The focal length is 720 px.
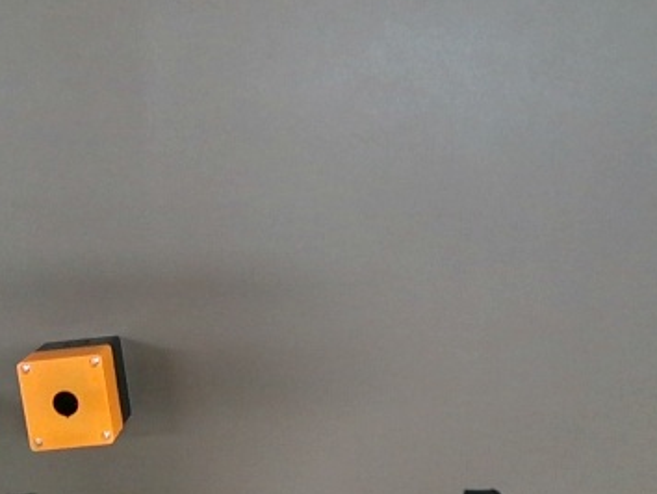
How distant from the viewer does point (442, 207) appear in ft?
2.081

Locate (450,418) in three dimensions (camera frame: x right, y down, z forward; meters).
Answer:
(0.111, 0.157, 0.664)

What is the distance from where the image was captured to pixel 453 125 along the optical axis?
62.4 centimetres

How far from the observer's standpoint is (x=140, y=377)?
650mm

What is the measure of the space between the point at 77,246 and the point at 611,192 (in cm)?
47.3

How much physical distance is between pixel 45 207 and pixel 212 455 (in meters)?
0.272

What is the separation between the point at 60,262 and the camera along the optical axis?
0.632 m

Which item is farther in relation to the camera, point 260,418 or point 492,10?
point 260,418

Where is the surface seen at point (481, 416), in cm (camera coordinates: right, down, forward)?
(13.9, 15.5, 66.4)

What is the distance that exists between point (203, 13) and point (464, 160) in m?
0.257

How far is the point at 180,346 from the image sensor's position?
0.647 m

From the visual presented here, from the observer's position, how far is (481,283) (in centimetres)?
64.5

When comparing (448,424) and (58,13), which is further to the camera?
(448,424)

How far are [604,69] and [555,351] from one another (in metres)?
0.251

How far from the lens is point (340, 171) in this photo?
0.627 m

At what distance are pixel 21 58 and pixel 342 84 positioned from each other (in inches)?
10.93

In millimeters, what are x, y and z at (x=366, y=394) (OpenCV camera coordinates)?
(34, 134, 658)

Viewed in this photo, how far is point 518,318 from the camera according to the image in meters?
0.651

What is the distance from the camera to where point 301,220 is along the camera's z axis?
0.633m

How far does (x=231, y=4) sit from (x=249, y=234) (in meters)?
0.197
